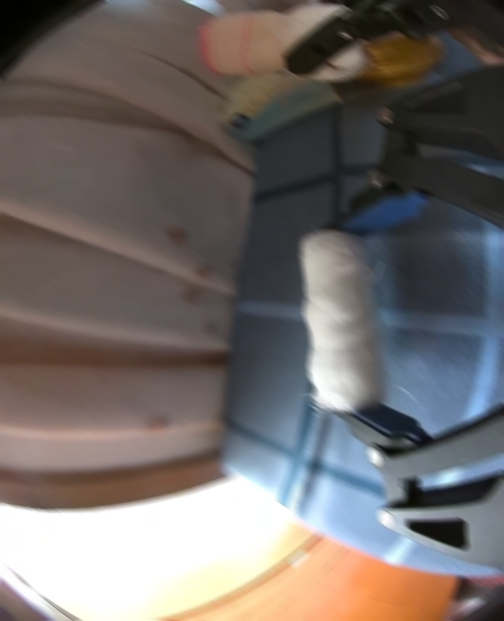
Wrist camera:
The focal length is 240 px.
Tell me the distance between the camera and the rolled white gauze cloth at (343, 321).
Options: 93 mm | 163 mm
93 mm

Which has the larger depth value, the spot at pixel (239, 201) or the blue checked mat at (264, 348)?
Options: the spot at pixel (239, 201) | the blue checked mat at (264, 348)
the spot at pixel (239, 201)

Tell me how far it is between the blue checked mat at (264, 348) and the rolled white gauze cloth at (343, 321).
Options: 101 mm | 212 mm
101 mm

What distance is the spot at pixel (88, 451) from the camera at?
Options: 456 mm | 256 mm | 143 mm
143 mm

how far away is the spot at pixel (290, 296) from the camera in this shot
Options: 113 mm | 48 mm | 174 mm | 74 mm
174 mm

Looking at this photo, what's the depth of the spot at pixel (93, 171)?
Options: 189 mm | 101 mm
101 mm

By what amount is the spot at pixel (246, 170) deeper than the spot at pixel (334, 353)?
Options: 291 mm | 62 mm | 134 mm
134 mm

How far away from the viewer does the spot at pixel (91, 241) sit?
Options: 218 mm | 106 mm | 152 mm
106 mm

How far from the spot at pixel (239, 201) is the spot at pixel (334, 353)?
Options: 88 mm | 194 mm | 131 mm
194 mm

